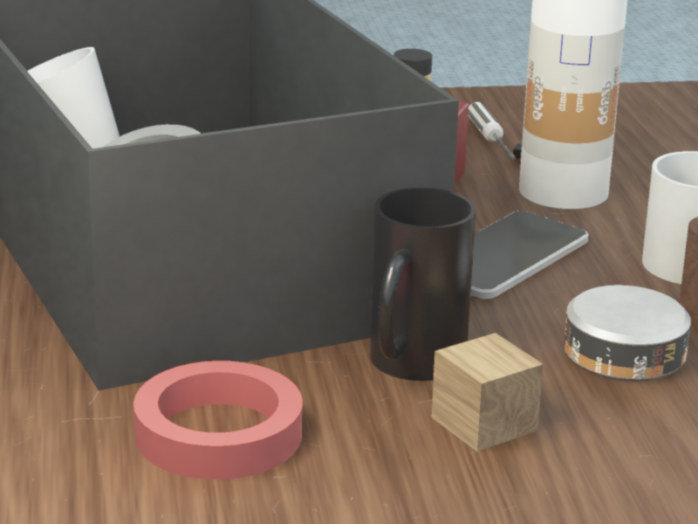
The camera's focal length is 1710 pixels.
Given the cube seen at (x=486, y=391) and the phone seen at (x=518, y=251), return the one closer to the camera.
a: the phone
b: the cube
b
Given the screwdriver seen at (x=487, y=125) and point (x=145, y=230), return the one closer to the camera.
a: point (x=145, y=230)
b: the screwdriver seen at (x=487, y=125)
a
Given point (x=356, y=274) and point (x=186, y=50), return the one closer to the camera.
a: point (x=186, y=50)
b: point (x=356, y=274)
b
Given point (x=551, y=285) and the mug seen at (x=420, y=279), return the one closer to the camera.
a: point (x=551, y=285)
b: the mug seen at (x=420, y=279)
b
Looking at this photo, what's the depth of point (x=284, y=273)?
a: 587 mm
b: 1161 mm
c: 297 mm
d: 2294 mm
b
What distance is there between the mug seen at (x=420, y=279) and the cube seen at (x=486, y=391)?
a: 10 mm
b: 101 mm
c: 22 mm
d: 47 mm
b
